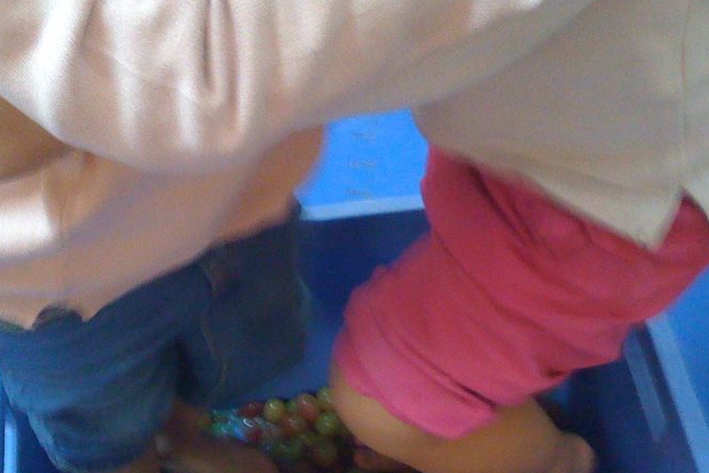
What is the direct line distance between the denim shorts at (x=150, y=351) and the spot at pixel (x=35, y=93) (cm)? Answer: Looks like 33.9 cm.
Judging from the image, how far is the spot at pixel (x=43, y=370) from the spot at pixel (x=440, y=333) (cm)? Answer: Somewhere around 26.6 cm.
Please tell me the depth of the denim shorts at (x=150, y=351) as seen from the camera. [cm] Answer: Estimated at 106.3 cm.
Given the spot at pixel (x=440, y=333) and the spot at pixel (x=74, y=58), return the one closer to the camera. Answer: It looks like the spot at pixel (x=74, y=58) is nearer.
